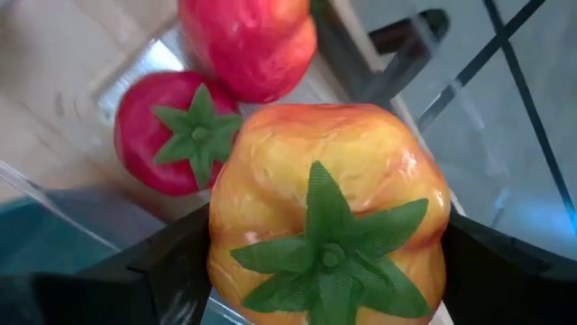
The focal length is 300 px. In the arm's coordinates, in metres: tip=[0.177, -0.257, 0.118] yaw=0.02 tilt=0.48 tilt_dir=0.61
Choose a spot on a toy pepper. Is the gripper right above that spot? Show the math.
Toy pepper: pixel (331, 207)
Spot straight below the gripper: (320, 214)
Offset right in the picture ≈ -0.015 m (as if seen from straight overhead; perspective puts the point's pixel right of the landing spot)
Offset up in the picture ≈ 0.011 m
Picture right, in the arm's axes = (cos(yaw), sin(yaw)) = (cos(0.02), sin(0.02)) = (1.000, 0.020)
Picture up, in the arm's axes = (-sin(yaw), cos(yaw)) = (-0.020, 1.000)
Move = offset right * picture right + offset up * picture up = -0.015 * (1.000, 0.020) + 0.011 * (-0.020, 1.000) = (-0.015, 0.011) m
Target = tip + move = (0.177, -0.257) + (-0.015, 0.011) = (0.162, -0.246) m
Length of the move = sqrt((-0.015)^2 + 0.011^2) = 0.019 m
Lined up (within 0.02 m)? 0.019 < 0.02, so yes
